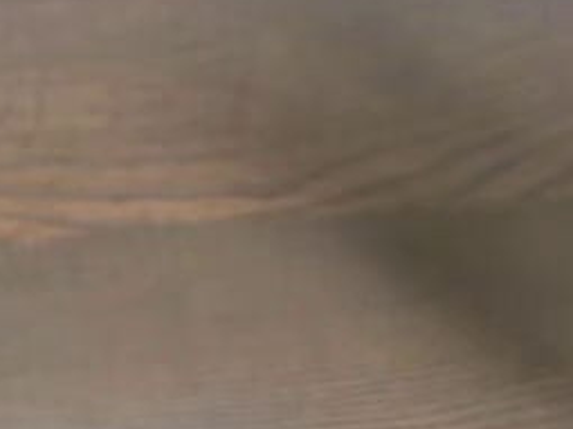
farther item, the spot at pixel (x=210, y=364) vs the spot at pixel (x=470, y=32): the spot at pixel (x=470, y=32)
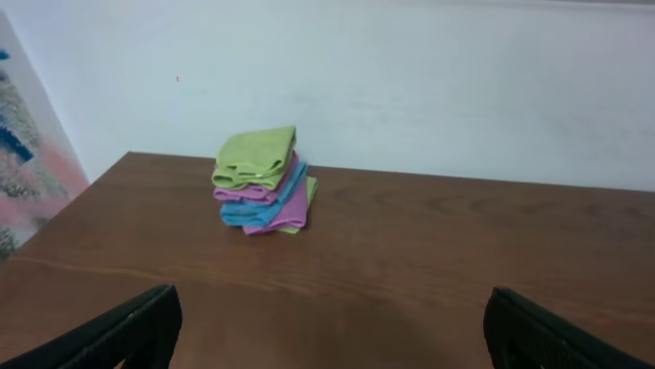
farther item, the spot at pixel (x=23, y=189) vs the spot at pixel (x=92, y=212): the spot at pixel (x=23, y=189)
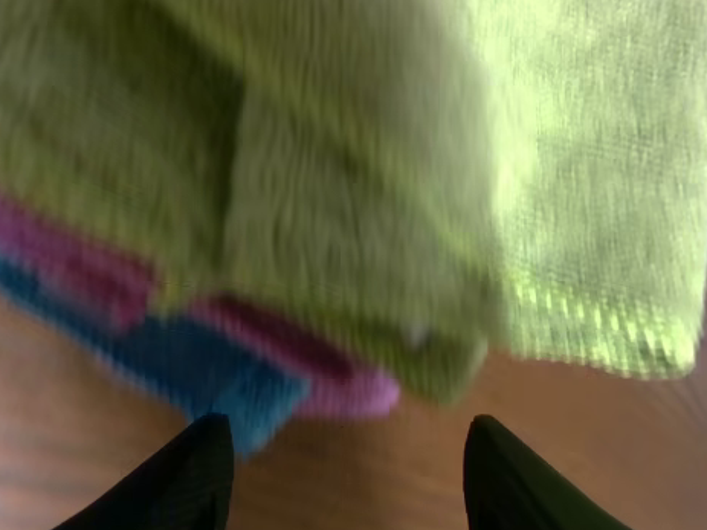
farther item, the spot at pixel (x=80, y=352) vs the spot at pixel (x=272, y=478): the spot at pixel (x=272, y=478)
